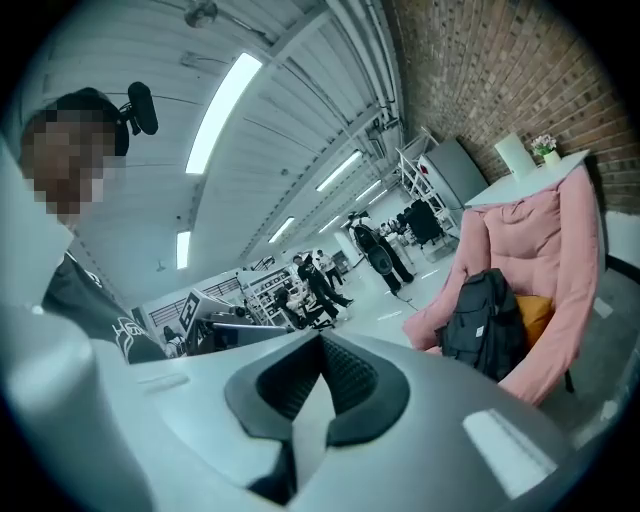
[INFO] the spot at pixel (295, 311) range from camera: 2.52 m
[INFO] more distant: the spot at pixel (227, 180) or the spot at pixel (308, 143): the spot at pixel (308, 143)
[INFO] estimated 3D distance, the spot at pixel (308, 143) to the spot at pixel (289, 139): 0.42 m
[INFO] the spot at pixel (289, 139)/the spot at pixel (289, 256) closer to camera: the spot at pixel (289, 139)
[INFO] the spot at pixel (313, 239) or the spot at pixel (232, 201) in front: the spot at pixel (232, 201)
